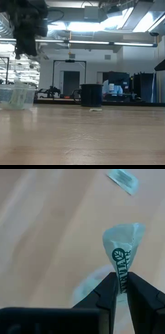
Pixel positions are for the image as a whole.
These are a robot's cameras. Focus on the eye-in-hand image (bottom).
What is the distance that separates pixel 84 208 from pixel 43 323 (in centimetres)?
23.8

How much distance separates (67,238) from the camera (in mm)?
248

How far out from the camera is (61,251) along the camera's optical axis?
24.5 centimetres

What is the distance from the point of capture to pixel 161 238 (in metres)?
0.29

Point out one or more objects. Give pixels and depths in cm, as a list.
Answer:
- packet [122,251]: 10.2 cm

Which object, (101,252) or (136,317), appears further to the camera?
(101,252)

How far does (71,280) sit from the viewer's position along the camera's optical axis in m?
0.24

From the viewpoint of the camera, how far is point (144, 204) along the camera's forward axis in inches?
11.15

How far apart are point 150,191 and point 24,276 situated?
11.14 inches

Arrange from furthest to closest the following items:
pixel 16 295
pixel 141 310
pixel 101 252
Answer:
pixel 101 252
pixel 16 295
pixel 141 310

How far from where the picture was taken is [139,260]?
274 mm

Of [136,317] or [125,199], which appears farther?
[125,199]

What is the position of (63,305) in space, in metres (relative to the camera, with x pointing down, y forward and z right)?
(0.086, 0.241, -0.029)

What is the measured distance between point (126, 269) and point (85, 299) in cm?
4.6

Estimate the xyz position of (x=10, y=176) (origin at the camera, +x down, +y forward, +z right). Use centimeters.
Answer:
(-11.1, 23.6, -10.5)

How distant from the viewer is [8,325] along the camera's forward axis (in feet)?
0.13

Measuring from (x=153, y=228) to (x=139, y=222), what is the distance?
1.34 inches

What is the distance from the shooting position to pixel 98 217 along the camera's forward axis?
261mm
